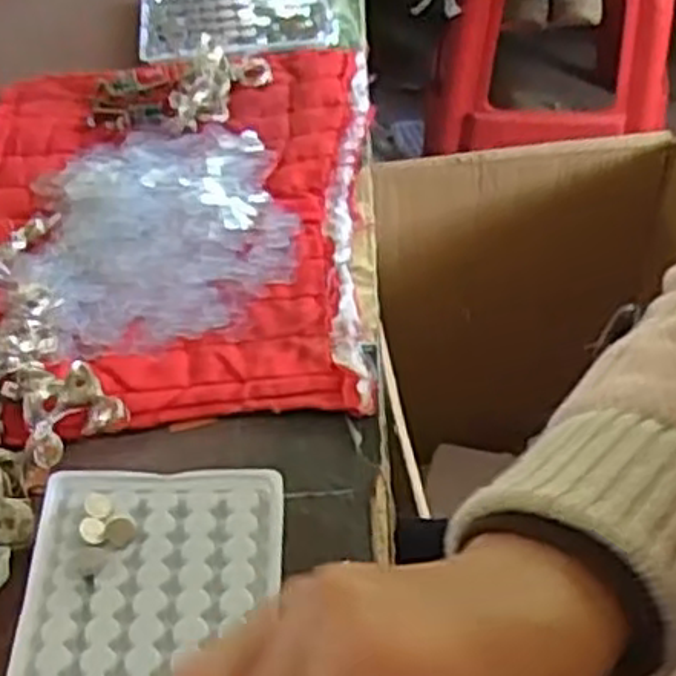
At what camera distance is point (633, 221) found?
3.326 ft

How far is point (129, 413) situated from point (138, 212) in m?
0.131

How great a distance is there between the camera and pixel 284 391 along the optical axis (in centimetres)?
44.5

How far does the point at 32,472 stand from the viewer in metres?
0.408

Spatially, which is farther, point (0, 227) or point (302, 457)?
point (0, 227)

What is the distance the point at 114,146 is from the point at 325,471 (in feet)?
0.881

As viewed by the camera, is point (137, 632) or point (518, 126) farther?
point (518, 126)

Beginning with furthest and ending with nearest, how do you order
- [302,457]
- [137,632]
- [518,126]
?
[518,126] > [302,457] > [137,632]

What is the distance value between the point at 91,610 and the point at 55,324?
17.6 cm

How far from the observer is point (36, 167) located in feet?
1.893

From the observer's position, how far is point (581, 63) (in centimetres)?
210.1

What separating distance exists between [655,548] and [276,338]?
0.241m

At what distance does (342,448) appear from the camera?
16.79 inches

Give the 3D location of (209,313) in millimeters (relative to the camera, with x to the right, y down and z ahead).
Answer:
(-64, -12, 485)

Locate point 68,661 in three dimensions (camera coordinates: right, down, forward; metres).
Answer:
(-0.095, 0.114, 0.328)

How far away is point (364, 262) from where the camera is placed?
1.702 ft

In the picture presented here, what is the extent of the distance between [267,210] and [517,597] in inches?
12.94

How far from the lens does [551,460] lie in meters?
0.297

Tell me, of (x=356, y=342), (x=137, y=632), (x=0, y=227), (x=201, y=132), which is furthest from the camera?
(x=201, y=132)

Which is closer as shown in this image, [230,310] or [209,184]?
[230,310]

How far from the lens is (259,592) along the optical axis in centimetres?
34.9

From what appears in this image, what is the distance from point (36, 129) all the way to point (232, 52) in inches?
5.58

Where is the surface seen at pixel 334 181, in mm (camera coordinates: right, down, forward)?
(-3, -86, 557)
